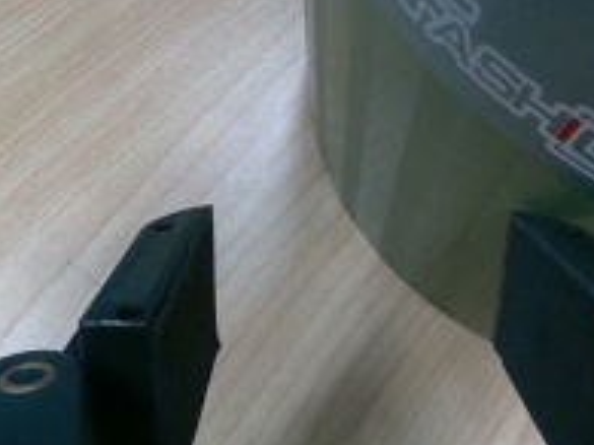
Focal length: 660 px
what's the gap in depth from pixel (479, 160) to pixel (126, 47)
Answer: 95 millimeters
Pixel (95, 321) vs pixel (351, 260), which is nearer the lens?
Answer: pixel (95, 321)
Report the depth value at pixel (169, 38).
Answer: 192 millimeters
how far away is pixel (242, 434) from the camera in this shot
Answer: 146 millimeters
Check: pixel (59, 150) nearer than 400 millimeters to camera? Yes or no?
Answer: yes
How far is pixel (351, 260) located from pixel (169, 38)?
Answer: 85 millimeters
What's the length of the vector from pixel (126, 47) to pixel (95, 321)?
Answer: 134 millimeters
